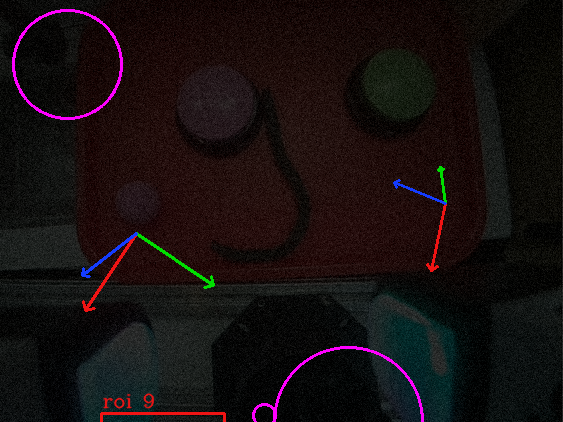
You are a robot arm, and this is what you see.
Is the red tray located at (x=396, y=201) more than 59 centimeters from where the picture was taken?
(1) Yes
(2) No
2
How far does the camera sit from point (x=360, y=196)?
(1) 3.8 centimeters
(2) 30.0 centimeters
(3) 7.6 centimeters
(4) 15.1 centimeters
2
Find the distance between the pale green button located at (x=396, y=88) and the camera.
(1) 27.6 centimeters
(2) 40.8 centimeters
1
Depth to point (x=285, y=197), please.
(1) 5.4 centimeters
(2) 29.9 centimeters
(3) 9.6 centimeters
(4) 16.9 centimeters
2
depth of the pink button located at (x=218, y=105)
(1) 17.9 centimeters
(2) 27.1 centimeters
2
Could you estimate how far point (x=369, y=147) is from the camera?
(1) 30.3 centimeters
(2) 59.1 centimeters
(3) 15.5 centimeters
1
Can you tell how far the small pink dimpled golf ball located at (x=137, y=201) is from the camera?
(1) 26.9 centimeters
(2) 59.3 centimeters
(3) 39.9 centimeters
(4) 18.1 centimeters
1
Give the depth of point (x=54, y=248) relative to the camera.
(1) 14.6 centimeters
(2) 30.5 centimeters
2
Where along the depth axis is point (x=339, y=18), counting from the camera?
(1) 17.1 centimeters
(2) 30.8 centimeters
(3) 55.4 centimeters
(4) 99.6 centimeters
2
